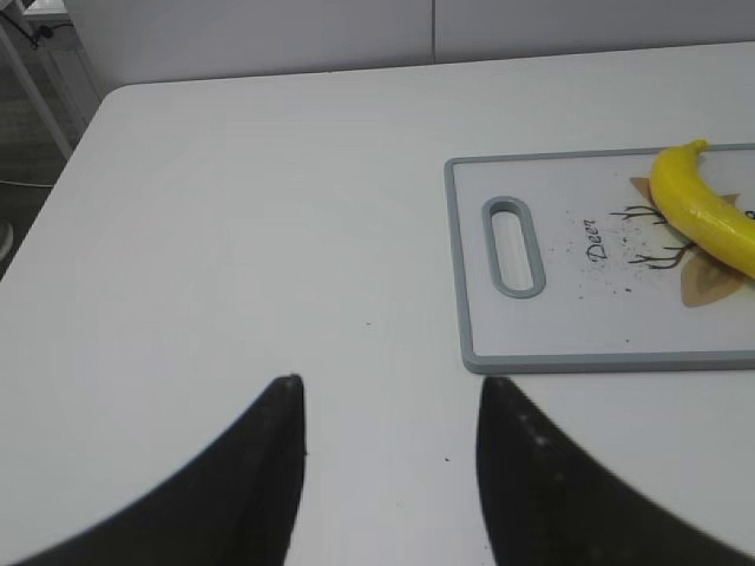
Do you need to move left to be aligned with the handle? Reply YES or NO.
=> NO
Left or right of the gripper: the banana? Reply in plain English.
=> The side of the gripper that the banana is on is the right.
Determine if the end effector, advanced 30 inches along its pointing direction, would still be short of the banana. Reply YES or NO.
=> NO
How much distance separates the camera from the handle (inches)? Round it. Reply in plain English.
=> The z-distance from the camera to the handle is 20 inches.
